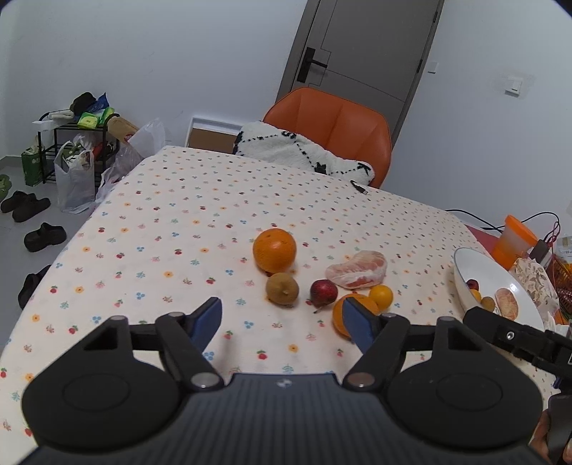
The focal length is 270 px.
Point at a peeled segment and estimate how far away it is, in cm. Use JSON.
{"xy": [366, 268], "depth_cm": 26.6}
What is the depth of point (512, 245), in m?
0.42
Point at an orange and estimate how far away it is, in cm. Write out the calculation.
Position in the image: (275, 246)
Opposite edges: (252, 250), (296, 250)
Size in the image = 296 - 252 = 44 px
Real size ≈ 3.9 cm
Distance = focal length · real size / size in the image = 270 · 3.9 / 44 = 23.9 cm
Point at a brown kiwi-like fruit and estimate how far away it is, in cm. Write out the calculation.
Position in the image: (282, 289)
Opposite edges: (265, 288), (298, 288)
Size in the image = 298 - 265 = 33 px
Real size ≈ 2.7 cm
Distance = focal length · real size / size in the image = 270 · 2.7 / 33 = 22.1 cm
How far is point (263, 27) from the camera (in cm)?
118.9
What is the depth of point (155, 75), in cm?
126.4
